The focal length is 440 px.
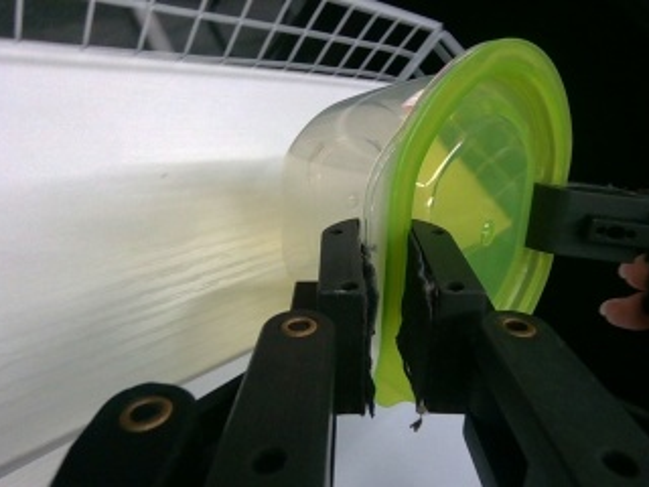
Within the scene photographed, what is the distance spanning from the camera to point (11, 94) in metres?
0.17

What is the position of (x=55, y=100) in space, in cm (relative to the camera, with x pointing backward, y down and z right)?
(-17.5, -5.6, -10.5)

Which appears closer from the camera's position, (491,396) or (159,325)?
(491,396)

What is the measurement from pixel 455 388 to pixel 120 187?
0.14 metres

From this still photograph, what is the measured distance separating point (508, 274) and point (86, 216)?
0.508 ft

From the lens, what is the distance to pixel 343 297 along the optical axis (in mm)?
78

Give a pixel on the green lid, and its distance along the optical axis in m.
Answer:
[479,171], 0.143 m

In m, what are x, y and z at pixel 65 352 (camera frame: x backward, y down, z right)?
(-0.132, 0.032, -0.076)

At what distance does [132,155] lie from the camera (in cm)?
18.2

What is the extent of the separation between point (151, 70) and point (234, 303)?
125 mm

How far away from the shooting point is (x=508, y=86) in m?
0.14

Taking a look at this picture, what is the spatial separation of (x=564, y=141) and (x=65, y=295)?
17.8 centimetres

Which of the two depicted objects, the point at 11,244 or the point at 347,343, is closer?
the point at 347,343

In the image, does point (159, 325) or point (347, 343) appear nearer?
point (347, 343)

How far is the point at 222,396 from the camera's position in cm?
6.7

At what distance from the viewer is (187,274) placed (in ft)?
0.54

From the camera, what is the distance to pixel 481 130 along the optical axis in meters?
0.14

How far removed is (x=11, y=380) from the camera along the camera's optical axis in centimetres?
12.2
